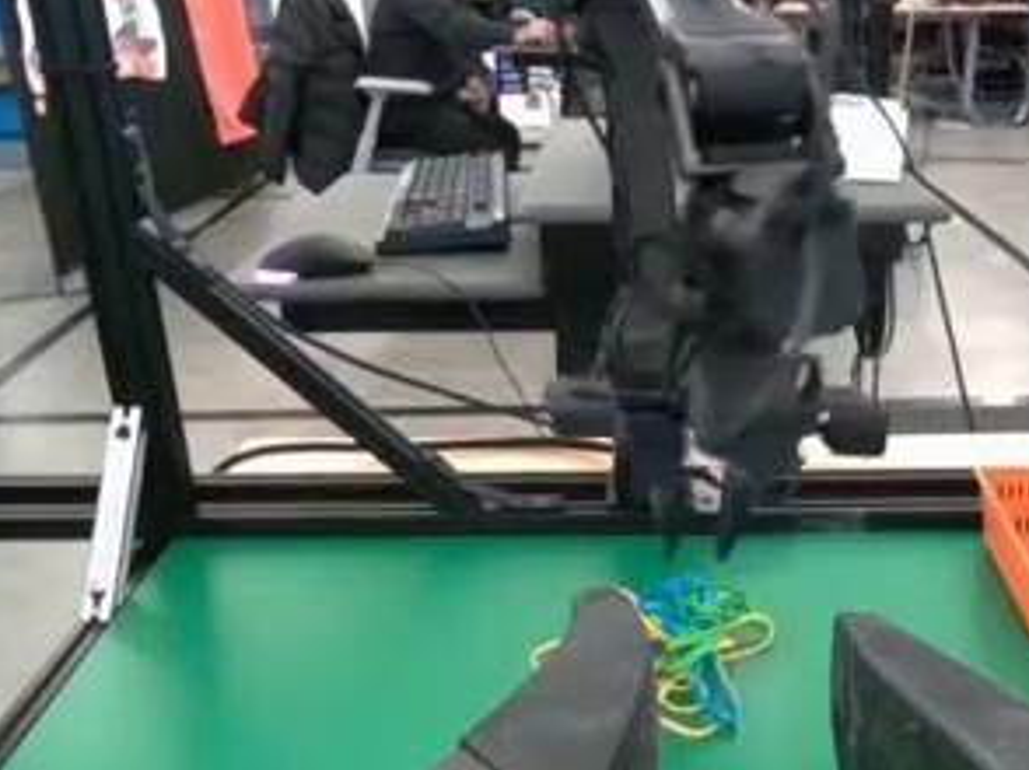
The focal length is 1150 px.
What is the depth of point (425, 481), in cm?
82.5
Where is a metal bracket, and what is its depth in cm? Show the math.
Location: (124, 439)
Endpoints: (100, 619), (131, 408)
Apparent span = sqrt((131 - 100)^2 + (619 - 408)^2) = 213 px
Real span: about 14.6 cm
Distance = focal length * real span / apparent span = 1150 * 14.6 / 213 = 78.8 cm
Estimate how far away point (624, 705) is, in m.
0.083
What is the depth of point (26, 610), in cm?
235.5
